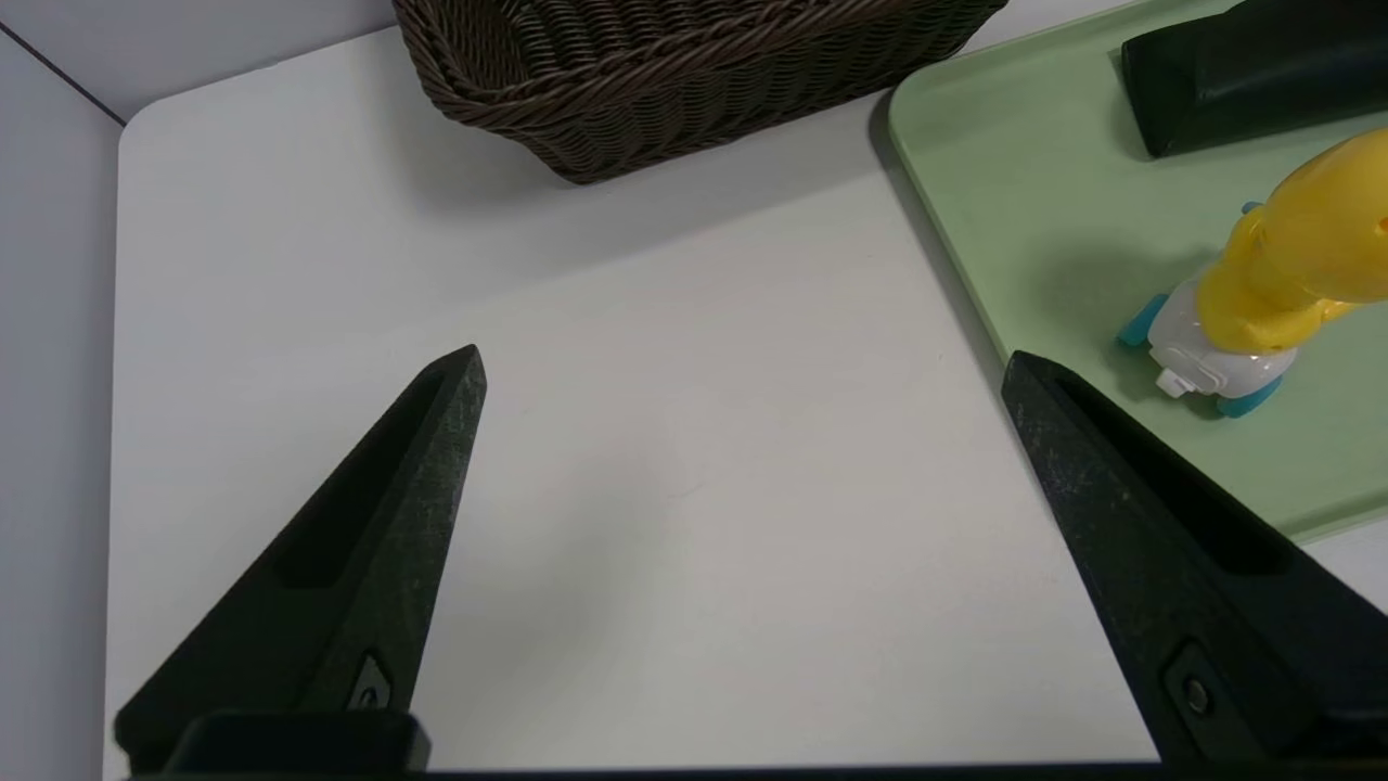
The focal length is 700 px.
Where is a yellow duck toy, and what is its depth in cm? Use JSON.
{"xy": [1298, 269], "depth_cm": 22.6}
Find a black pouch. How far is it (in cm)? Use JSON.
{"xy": [1264, 68], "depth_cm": 30.8}
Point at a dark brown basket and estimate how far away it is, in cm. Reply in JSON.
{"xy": [619, 82], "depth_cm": 27.5}
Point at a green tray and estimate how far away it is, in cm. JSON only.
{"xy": [1077, 223], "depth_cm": 33.4}
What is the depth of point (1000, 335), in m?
0.308
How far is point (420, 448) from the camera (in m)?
0.095
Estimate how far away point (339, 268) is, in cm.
37.7
